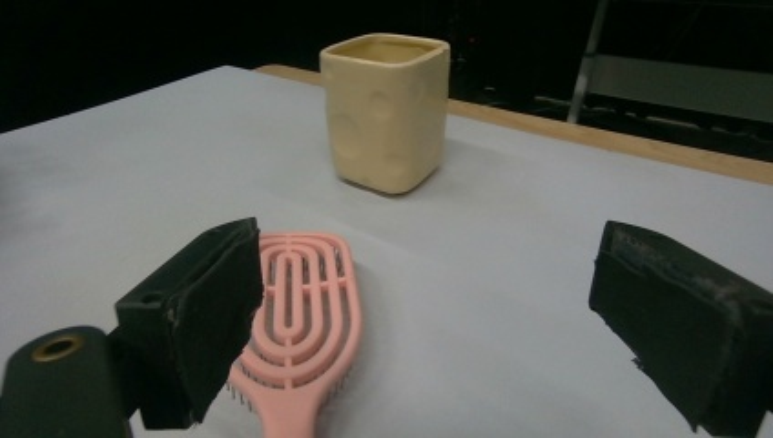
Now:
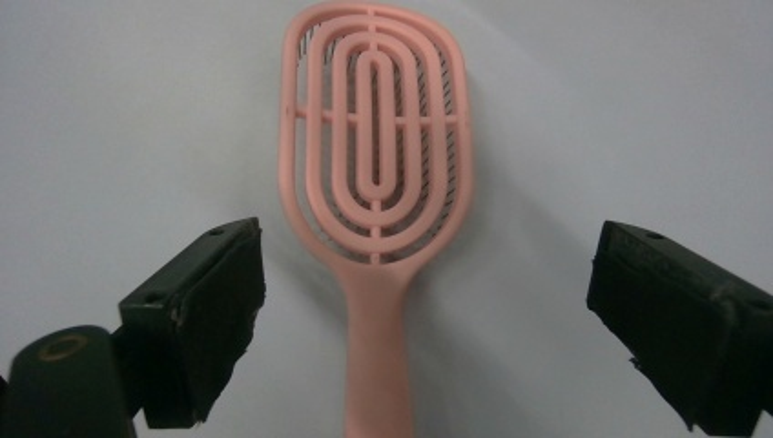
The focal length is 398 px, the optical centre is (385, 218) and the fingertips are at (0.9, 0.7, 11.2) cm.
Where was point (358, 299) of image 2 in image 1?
[273, 418]
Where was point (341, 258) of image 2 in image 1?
[261, 386]
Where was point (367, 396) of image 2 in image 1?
out of view
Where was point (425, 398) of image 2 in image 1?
out of view
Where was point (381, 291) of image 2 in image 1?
[295, 409]
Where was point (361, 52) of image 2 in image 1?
[280, 253]
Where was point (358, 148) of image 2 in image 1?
[274, 306]
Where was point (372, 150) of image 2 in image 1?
[285, 307]
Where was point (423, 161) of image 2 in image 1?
[324, 309]
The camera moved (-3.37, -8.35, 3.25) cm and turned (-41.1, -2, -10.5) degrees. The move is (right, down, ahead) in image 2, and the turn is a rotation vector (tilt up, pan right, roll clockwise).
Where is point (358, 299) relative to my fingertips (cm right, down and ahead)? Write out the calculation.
Match in image 1: (273, 418)
Lens distortion: small
Without the rotation = (273, 418) rotated by (41.1, 2, 10.5) degrees = (289, 96)
Parallax in y = 96 - 299 = -203 px
Pixels from centre = 96 - 218 = -122 px
Depth = (focal length * move down - pixels from centre * move ahead) / parallax = (398 * (-8.35) - (-122) * 3.25) / (-203) = (-3323.3 - (-396.5)) / (-203) = -2926.8 / (-203) = 14.4 cm
Right of the camera = (x - centre x) * depth / focal length = (358 - 385) * 14.4 / 398 = -1.0 cm
Down from the camera = (y - centre y) * depth / focal length = (299 - 218) * 14.4 / 398 = 2.9 cm
From the fingertips = (right, down, depth) - fingertips = (-1.0, 2.9, 14.4) - (0.9, 0.7, 11.2) = (-1.9, 2.2, 3.2) cm
Between the fingers? no
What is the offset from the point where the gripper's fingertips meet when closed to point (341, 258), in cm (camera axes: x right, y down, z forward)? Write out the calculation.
Match in image 1: (261, 386)
Lens distortion: small
Without the rotation = (261, 386) rotated by (41.1, 2, 10.5) degrees = (277, 64)
Parallax in y = 64 - 258 = -194 px
Pixels from centre = 64 - 218 = -154 px
Depth = (focal length * move down - pixels from centre * move ahead) / parallax = (398 * (-8.35) - (-154) * 3.25) / (-194) = (-3323.3 - (-500.5)) / (-194) = -2822.8 / (-194) = 14.6 cm
Right of the camera = (x - centre x) * depth / focal length = (341 - 385) * 14.6 / 398 = -1.6 cm
Down from the camera = (y - centre y) * depth / focal length = (258 - 218) * 14.6 / 398 = 1.5 cm
From the fingertips = (right, down, depth) - fingertips = (-1.6, 1.5, 14.6) - (0.9, 0.7, 11.2) = (-2.5, 0.8, 3.4) cm
Between the fingers? no
